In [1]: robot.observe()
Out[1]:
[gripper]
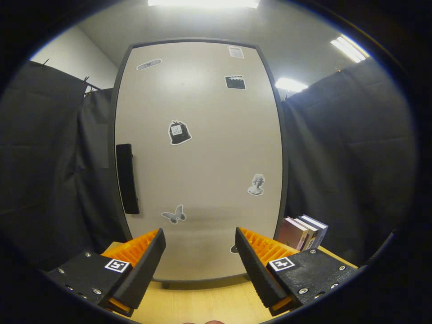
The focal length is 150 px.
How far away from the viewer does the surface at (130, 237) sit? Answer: Estimated at 247 millimetres.
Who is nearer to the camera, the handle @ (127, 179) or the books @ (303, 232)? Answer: The handle is nearer.
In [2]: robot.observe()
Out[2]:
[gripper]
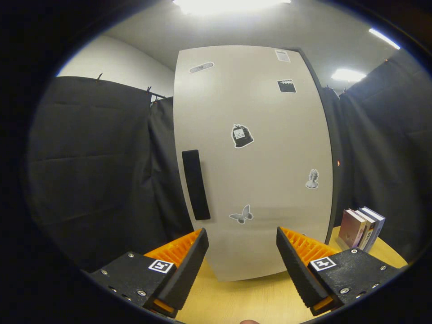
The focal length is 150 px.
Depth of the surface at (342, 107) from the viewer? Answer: It's about 806 millimetres away.
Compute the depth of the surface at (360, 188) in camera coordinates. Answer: It's roughly 637 millimetres from the lens.
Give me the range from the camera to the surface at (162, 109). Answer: 1147 millimetres.
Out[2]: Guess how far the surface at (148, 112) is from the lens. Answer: Looks like 1132 millimetres.
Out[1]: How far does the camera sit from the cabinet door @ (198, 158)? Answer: I'd estimate 268 millimetres.
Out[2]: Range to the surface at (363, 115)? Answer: It's about 596 millimetres away.
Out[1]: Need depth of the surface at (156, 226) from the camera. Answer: I'd estimate 259 millimetres.
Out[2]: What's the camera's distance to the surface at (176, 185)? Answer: Somewhere near 954 millimetres.
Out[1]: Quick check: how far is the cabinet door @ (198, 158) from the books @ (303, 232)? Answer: It comes to 457 millimetres.
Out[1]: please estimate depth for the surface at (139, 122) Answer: Maybe 244 millimetres.
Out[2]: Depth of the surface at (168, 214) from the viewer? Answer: About 929 millimetres from the camera.
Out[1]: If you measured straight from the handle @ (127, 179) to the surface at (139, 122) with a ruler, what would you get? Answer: About 123 millimetres apart.
